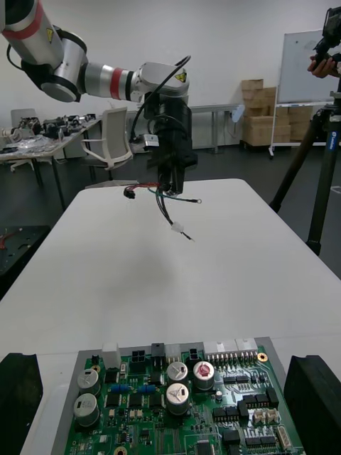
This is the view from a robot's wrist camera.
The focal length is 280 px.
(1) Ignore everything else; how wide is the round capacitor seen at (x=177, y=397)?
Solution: 1.7 centimetres
